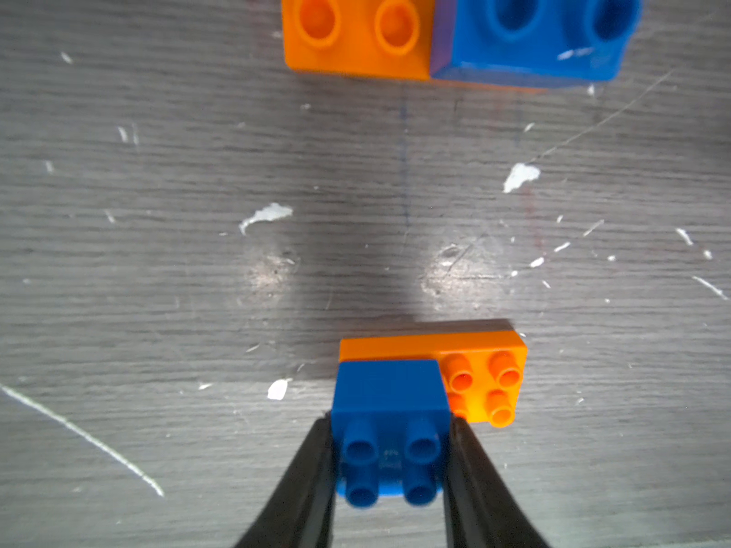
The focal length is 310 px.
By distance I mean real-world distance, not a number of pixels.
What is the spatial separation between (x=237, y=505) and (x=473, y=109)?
166mm

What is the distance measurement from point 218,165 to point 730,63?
0.140 meters

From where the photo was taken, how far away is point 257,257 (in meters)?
0.092

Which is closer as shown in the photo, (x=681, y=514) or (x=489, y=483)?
(x=489, y=483)

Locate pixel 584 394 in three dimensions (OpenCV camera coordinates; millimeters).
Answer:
(90, 46, 121)

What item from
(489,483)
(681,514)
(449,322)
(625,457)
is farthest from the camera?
(681,514)

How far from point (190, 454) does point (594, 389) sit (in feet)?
0.527

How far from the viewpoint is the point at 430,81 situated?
0.247ft

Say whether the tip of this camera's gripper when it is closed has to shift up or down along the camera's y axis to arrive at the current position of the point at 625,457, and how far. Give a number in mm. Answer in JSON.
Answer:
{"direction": "down", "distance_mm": 33}

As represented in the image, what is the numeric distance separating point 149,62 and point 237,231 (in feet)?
0.133

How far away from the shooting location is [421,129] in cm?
8.0

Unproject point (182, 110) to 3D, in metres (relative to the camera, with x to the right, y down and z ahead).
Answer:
(-0.044, -0.037, 0.077)

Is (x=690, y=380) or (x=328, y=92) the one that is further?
(x=690, y=380)

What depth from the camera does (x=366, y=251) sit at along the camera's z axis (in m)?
0.093

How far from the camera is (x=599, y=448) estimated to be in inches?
5.33

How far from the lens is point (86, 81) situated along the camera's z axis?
0.074 meters

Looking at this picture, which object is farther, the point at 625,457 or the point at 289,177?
the point at 625,457

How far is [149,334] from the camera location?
0.331 ft

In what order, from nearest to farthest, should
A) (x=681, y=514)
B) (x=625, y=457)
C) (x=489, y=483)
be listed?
1. (x=489, y=483)
2. (x=625, y=457)
3. (x=681, y=514)

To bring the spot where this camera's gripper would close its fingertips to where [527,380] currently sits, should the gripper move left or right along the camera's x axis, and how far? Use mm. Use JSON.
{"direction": "right", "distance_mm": 57}

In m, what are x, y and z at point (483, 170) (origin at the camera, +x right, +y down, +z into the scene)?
(0.034, -0.028, 0.084)

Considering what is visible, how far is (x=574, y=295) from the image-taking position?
10.2 centimetres

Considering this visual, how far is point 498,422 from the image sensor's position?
10.0 centimetres

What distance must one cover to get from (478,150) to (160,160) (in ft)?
0.274

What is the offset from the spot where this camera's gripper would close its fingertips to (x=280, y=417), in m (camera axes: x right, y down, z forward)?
(-0.037, 0.002, 0.021)

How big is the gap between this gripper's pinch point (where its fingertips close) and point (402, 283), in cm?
4.5

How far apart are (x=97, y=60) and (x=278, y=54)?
40 mm
